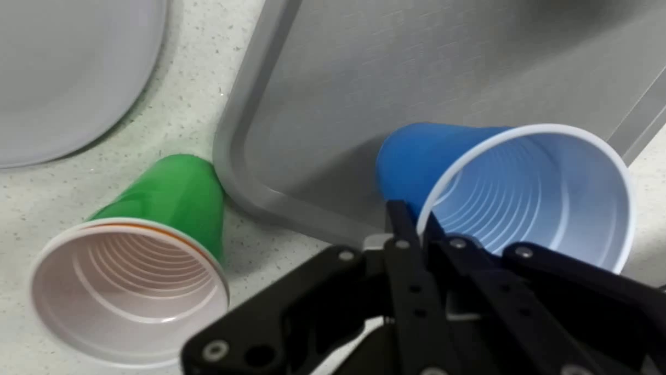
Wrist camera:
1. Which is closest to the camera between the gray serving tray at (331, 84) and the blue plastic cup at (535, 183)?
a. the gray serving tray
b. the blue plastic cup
b
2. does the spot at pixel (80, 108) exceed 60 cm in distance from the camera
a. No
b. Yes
a
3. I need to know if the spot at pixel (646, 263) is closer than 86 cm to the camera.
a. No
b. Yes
b
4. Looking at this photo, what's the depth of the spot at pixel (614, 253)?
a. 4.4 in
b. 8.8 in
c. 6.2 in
c
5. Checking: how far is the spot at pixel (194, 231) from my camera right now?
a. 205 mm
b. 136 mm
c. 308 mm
a
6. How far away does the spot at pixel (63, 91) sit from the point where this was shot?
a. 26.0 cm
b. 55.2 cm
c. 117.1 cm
a
